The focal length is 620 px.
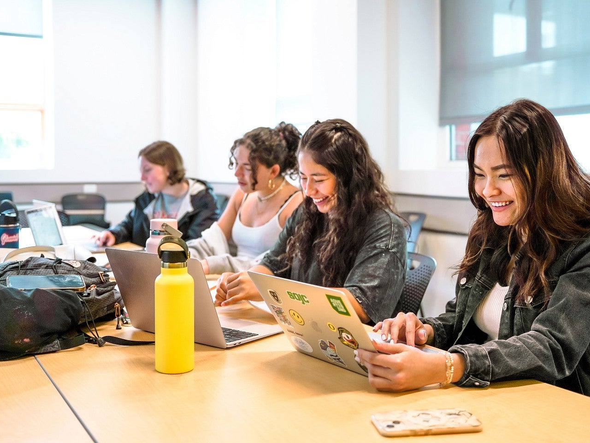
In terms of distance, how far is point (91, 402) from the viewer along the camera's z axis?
43.0 inches

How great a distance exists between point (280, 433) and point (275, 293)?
0.37m

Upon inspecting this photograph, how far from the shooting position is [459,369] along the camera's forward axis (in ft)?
3.76

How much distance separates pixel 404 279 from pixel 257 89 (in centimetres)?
376

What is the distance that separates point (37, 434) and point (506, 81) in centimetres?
283

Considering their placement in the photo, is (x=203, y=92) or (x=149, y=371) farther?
(x=203, y=92)

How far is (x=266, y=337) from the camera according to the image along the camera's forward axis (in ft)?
4.97

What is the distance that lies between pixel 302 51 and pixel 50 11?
2.53 m

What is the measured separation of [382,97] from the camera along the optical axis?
11.8 feet

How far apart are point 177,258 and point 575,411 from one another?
29.6 inches

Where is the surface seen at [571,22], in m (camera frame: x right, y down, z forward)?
(1.24, -0.89, 2.78)

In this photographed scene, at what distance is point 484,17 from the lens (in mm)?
3256

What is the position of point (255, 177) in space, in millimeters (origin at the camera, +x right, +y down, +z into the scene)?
(-183, -202, 2888)

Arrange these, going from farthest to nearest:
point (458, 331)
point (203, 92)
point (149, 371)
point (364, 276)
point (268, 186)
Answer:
1. point (203, 92)
2. point (268, 186)
3. point (364, 276)
4. point (458, 331)
5. point (149, 371)

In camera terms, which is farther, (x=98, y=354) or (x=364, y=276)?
(x=364, y=276)

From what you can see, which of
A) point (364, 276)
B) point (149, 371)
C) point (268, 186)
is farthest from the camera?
point (268, 186)

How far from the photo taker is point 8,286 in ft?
4.58

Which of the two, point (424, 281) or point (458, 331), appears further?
point (424, 281)

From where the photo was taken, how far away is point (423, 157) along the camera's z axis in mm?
3608

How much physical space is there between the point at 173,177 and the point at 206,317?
2.52 metres

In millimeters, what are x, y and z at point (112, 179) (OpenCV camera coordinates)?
(-1778, -407, 6091)

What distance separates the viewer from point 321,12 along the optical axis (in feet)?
12.5

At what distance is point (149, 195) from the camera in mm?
3957
